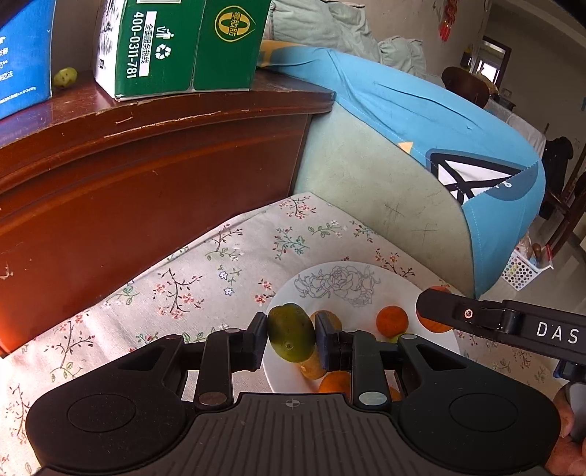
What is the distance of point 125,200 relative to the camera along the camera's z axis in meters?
0.20

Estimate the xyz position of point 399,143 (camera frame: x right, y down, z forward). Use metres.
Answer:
(0.126, -0.130, 0.290)

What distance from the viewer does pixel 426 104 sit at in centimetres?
25.1

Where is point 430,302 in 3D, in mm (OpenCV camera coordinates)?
(83, 30, 149)

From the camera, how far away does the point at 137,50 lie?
0.12 metres

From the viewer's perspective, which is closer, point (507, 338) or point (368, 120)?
point (507, 338)

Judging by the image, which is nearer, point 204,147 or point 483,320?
point 483,320

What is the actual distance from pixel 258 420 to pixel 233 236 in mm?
268

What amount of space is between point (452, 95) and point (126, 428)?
0.37 m

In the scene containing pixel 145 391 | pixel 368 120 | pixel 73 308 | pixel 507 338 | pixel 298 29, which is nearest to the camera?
pixel 145 391

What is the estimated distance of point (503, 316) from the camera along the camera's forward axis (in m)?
0.09

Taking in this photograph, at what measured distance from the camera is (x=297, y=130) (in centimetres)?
32.6

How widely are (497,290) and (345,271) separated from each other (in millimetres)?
1121

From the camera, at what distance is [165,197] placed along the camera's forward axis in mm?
232

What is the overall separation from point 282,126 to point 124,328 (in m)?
0.27

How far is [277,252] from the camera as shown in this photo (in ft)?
1.00

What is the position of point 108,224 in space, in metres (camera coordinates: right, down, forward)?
(-0.158, -0.024, 0.194)

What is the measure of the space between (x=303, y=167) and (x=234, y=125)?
0.17 meters

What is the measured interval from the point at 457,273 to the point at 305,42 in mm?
514

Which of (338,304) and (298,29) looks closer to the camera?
(338,304)

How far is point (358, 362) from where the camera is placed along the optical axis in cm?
7.9

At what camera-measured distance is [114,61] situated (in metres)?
0.11

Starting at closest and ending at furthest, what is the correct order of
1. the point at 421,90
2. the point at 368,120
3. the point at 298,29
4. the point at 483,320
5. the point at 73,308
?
1. the point at 483,320
2. the point at 73,308
3. the point at 421,90
4. the point at 368,120
5. the point at 298,29
